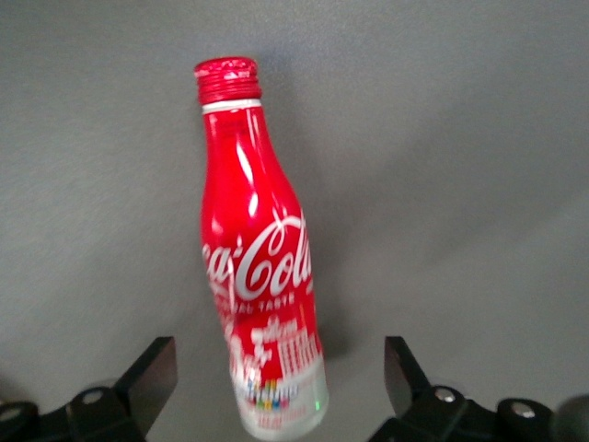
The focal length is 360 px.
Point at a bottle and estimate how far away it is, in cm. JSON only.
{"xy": [256, 255], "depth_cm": 14.5}
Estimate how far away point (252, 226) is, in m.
0.143
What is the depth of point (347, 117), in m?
0.189
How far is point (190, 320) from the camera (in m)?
0.210
